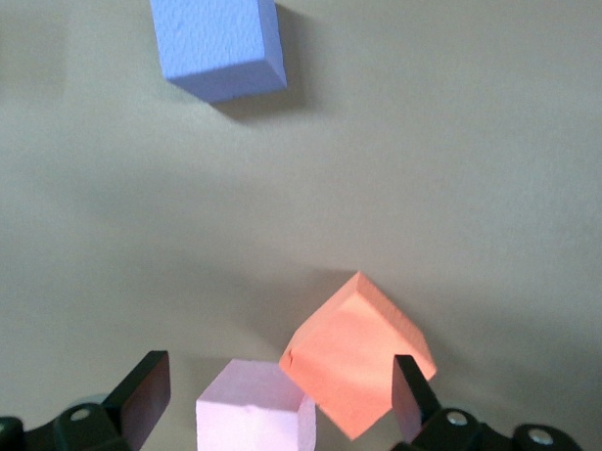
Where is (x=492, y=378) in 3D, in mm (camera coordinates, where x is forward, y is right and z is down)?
(245, 126, 101)

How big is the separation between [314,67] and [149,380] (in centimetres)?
20.9

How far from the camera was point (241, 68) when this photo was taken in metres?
0.210

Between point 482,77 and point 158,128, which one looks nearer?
point 482,77

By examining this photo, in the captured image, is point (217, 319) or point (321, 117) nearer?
point (321, 117)

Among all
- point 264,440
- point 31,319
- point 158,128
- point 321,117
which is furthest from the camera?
point 31,319

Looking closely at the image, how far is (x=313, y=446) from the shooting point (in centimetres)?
26.4

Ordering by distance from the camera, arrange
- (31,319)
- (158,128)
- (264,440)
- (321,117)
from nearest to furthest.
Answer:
(264,440), (321,117), (158,128), (31,319)

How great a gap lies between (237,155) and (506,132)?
0.175 metres

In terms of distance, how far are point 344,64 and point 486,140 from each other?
10.3cm

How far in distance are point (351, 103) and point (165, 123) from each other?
0.134m

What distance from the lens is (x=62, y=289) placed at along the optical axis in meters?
0.301

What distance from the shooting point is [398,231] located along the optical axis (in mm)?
250

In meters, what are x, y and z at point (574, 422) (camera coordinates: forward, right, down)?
(0.238, 0.175, 0.126)

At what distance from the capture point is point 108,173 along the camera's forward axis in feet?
0.940

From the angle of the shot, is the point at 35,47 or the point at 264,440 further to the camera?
the point at 35,47

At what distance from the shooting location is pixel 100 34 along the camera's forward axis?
11.00 inches

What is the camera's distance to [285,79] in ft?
0.829

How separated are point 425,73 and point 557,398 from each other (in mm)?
225

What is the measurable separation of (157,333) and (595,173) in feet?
1.036

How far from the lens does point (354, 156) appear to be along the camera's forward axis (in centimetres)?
25.1

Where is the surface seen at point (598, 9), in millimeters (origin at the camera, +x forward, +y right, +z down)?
(219, 173, -126)

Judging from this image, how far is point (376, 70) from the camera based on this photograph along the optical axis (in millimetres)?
245
